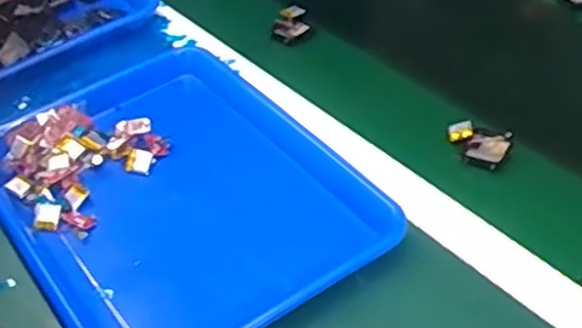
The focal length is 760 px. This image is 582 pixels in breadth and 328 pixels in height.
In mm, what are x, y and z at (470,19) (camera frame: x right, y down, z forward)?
(329, -264, 1414)

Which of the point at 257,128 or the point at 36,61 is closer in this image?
the point at 257,128

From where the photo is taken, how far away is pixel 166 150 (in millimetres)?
660

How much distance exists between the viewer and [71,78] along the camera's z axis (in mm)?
757

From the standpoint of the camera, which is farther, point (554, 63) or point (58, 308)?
point (554, 63)

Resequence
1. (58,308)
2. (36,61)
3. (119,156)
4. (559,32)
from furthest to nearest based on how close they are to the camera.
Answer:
(559,32) > (36,61) > (119,156) > (58,308)

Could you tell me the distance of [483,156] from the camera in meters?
0.645

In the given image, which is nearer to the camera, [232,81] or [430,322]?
[430,322]

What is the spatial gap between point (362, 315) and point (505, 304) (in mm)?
106

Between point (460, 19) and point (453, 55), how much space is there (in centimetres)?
7.5

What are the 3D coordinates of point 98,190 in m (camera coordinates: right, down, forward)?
(-0.163, 0.022, 0.637)

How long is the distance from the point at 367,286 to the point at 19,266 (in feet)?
0.876

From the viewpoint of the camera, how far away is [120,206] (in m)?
0.621

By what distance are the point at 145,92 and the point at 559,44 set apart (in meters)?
0.916

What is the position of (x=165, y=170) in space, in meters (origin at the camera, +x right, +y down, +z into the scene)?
(-0.108, 0.005, 0.648)

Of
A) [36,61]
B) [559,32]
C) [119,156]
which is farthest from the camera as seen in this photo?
[559,32]

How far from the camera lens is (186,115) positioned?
0.692 meters

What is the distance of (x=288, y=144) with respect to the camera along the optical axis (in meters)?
0.614

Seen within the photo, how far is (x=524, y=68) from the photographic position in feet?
4.701

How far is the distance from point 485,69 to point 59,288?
1069 mm

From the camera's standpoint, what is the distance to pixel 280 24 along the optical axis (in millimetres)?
787

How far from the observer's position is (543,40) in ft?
4.541

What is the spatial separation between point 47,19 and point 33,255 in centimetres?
31.6
